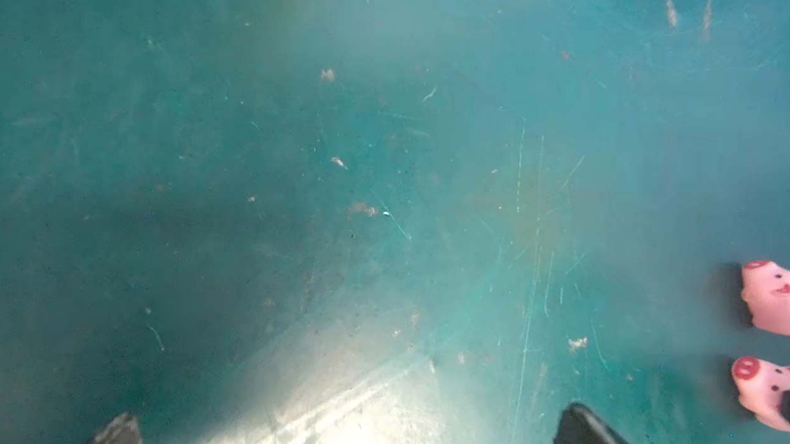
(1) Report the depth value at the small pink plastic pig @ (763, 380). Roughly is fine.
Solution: about 26 centimetres
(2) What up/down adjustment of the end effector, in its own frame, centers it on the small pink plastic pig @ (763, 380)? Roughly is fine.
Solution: down: 13 centimetres
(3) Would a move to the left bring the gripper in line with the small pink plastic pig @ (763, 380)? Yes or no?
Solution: no
